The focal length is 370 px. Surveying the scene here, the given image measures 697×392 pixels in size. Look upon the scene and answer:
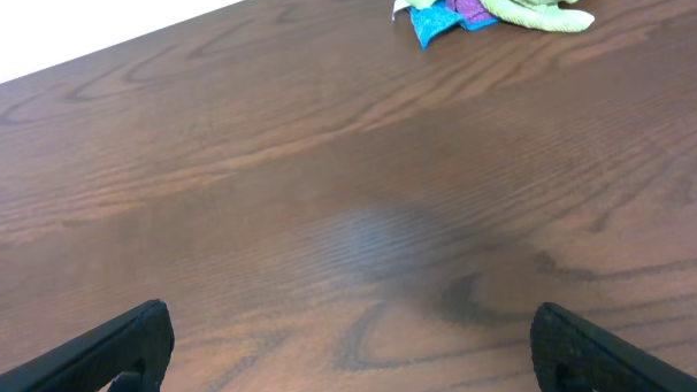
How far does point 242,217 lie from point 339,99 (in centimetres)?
17.6

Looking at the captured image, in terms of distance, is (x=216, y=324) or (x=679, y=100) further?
(x=679, y=100)

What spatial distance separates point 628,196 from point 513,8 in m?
0.24

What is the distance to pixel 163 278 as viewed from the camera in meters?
0.35

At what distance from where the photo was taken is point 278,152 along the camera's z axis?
16.03 inches

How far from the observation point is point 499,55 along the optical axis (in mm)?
423

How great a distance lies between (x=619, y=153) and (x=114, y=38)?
2.352 feet

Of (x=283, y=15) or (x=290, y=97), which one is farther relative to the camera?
(x=283, y=15)

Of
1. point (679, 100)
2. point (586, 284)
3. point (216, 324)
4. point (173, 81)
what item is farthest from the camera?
point (173, 81)

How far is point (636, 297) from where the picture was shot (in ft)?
0.88

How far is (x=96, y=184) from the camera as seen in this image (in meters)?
0.43

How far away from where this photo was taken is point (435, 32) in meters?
0.44

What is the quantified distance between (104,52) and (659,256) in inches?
29.67

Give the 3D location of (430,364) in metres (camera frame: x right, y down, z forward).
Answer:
(0.060, 0.123, 0.271)

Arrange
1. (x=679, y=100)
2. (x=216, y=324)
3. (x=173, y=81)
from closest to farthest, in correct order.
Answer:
(x=216, y=324)
(x=679, y=100)
(x=173, y=81)

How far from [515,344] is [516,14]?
1.160 ft

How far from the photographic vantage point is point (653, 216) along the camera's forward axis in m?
0.30

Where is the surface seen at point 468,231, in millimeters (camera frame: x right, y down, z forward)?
(102, 30, 319)

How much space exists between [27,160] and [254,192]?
0.34 meters

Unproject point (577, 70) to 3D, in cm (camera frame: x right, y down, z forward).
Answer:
(24.1, -13.2, 39.0)

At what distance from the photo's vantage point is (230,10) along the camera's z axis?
1.911 feet

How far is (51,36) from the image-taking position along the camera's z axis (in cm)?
58.2
